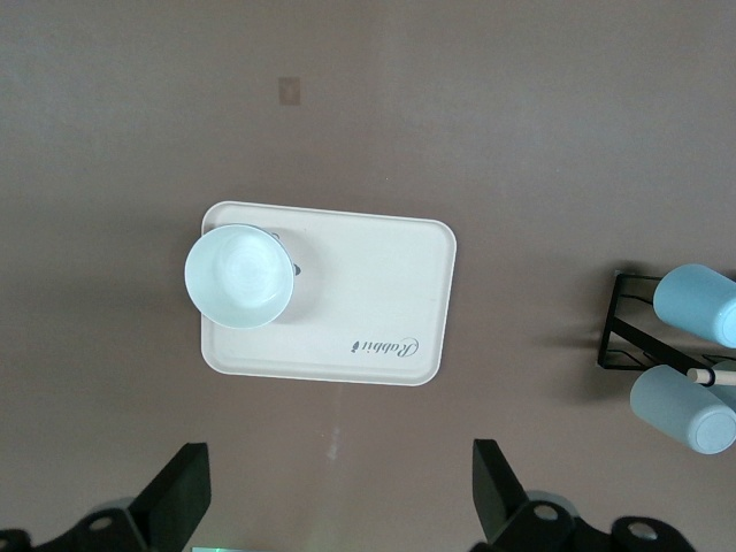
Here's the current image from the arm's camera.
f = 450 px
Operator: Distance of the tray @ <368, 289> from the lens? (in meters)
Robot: 0.563
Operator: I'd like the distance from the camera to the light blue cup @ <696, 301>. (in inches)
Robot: 18.0
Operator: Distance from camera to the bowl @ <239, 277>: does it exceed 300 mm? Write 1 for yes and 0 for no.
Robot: 1
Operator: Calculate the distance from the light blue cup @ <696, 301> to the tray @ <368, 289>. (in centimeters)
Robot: 35.6
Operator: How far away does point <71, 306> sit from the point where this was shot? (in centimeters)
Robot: 54.9
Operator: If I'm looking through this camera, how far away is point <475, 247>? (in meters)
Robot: 0.561
